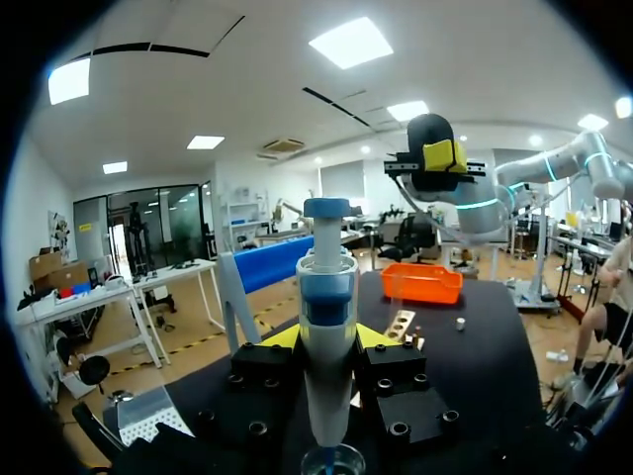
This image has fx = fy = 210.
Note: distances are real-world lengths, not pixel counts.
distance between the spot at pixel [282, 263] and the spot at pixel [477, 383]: 0.45 m
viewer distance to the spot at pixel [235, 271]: 0.31 m
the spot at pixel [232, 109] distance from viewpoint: 2.21 m
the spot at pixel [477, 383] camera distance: 0.26 m
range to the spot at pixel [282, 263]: 0.38 m
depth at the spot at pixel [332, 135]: 3.87 m
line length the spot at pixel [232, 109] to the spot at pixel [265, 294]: 2.68 m
